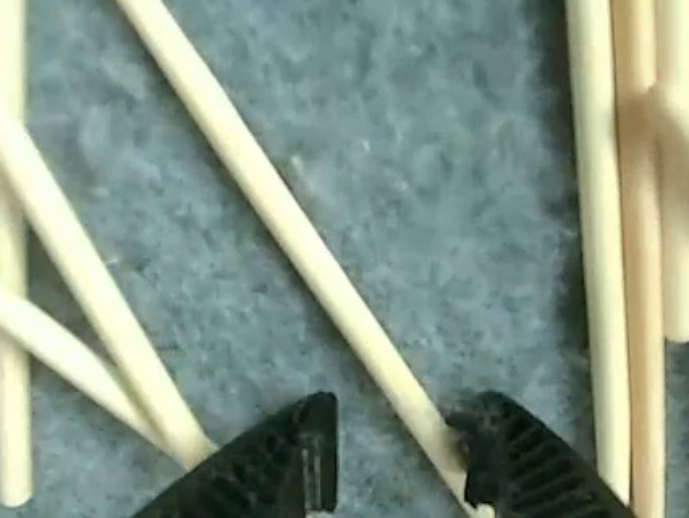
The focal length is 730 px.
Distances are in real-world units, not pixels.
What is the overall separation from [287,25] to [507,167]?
0.123 feet

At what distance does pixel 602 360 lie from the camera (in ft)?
0.37

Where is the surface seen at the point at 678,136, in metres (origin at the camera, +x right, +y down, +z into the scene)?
(0.046, -0.017, 0.098)

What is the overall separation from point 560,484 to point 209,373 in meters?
0.06

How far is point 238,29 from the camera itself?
10.4cm

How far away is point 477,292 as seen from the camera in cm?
11.4

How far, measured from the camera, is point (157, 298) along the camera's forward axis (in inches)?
4.64

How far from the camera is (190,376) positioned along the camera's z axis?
0.12m

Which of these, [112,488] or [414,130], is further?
[112,488]

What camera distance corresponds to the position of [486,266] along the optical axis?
113mm

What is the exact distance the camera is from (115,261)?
11.6 cm

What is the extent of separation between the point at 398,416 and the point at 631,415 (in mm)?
38

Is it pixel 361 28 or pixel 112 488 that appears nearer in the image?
pixel 361 28

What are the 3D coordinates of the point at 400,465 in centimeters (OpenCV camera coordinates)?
(1.0, 3.6, 12.5)

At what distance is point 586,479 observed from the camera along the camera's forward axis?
98 mm

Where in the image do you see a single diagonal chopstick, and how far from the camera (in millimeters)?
[254, 177], 109 millimeters

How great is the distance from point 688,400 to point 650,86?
0.05 metres
